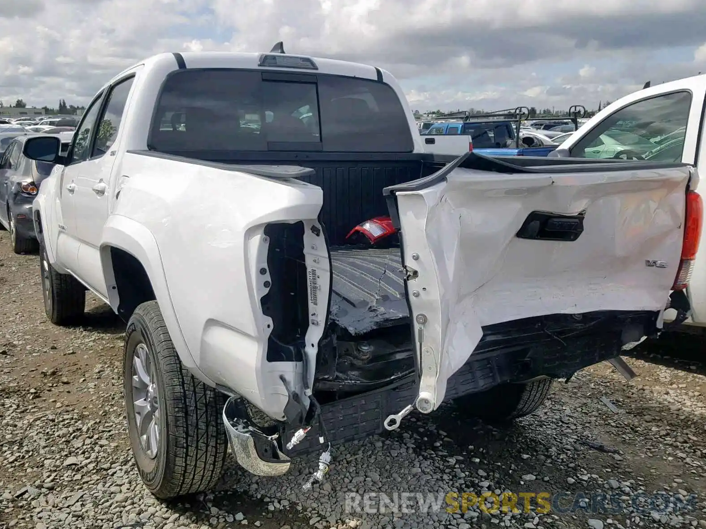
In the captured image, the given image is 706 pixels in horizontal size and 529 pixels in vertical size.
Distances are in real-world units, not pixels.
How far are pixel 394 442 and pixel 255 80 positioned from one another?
2.31m

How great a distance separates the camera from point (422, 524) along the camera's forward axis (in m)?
2.72

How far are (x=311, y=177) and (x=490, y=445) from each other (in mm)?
1970

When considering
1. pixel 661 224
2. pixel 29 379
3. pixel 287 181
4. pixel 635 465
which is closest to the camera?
pixel 287 181

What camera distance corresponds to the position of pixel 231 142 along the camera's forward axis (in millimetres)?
3629

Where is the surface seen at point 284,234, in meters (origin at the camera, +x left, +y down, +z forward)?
(0.23, -0.10, 2.01)

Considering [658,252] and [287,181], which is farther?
[658,252]

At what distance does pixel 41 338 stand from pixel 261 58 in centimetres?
314

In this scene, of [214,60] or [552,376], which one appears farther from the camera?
[214,60]

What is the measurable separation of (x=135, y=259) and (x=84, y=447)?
1178mm

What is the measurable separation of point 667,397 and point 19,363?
4684mm

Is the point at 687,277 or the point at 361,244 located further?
the point at 361,244

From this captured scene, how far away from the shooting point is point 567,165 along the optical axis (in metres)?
2.56

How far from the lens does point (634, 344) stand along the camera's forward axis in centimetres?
282

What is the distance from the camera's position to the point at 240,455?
2.11 meters

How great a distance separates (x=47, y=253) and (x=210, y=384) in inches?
126

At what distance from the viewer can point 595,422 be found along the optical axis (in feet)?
12.2

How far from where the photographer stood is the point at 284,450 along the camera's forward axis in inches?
82.6

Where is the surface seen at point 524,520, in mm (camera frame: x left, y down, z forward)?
(-785, 1174, 2757)

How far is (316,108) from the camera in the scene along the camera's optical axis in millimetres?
3909

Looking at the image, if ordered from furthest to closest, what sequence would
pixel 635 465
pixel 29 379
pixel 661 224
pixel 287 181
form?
pixel 29 379 → pixel 635 465 → pixel 661 224 → pixel 287 181

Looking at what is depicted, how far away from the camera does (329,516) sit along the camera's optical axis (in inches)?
109

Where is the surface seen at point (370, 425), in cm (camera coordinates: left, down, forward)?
(-6, 60, 224)
